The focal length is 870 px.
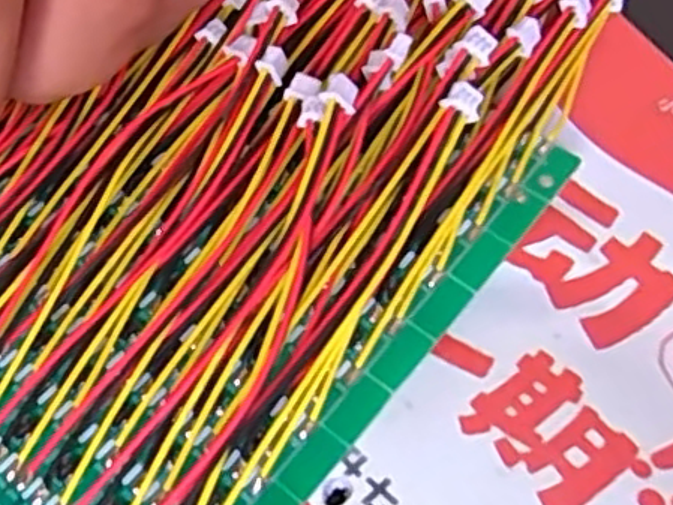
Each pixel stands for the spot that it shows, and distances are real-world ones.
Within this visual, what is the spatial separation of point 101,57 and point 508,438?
0.076 m

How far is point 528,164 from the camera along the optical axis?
5.60 inches

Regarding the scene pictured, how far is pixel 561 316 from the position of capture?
13.5 cm

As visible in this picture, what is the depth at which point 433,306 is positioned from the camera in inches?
5.15

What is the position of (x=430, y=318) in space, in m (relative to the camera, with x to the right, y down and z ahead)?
(0.013, 0.009, 0.130)

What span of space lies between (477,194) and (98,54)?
2.41 inches

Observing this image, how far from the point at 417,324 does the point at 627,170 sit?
0.164 feet

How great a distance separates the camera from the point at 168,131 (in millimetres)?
141

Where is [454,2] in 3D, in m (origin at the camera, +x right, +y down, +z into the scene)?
(0.019, -0.042, 0.146)

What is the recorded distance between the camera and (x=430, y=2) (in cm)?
14.7

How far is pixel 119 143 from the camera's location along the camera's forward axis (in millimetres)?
140

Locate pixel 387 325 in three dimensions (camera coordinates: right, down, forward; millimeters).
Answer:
(7, 10, 128)

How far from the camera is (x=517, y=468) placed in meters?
0.119

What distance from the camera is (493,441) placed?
0.121 m

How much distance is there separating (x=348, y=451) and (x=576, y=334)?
39 millimetres

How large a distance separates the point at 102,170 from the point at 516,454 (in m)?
0.076

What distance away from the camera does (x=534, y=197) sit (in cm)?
14.0
